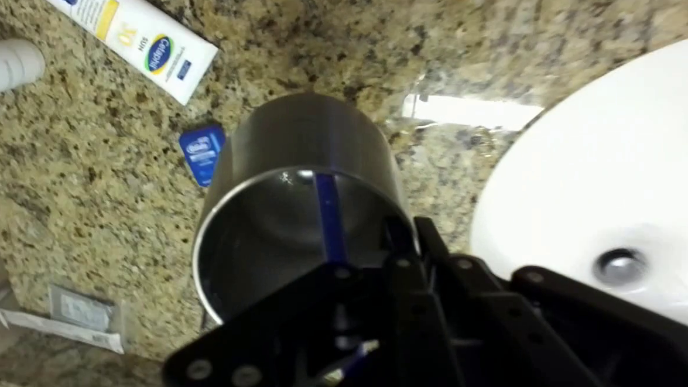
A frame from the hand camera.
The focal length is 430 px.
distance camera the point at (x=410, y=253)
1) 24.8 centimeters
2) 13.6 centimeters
2
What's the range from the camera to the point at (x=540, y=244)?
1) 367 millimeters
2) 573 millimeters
1
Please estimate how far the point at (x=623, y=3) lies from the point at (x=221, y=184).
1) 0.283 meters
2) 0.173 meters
1
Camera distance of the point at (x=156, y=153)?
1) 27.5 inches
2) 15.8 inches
2
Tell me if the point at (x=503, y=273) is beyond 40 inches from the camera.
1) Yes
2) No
2
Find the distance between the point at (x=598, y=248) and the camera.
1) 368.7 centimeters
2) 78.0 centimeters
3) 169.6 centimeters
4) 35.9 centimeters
4
